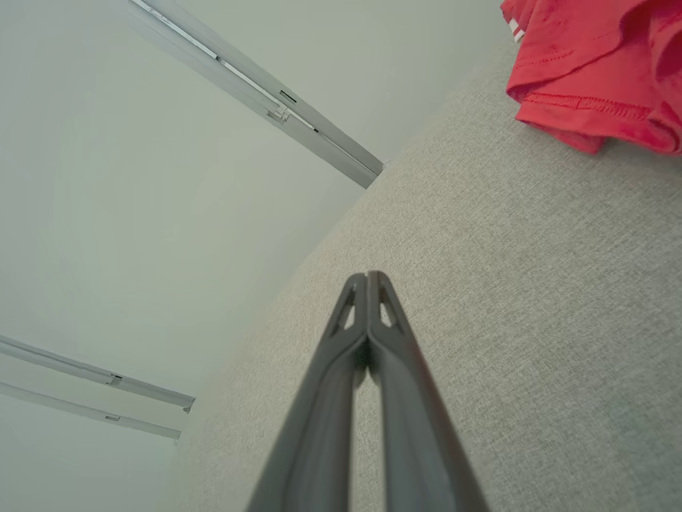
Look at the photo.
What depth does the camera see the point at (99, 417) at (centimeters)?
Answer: approx. 106.4 cm
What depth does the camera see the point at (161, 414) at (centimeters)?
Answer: approx. 120.2 cm
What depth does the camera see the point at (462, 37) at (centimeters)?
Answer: approx. 64.4 cm
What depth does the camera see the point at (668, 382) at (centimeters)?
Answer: approx. 12.5 cm
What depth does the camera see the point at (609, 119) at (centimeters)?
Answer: approx. 16.0 cm
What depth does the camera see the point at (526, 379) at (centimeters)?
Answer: approx. 16.9 cm
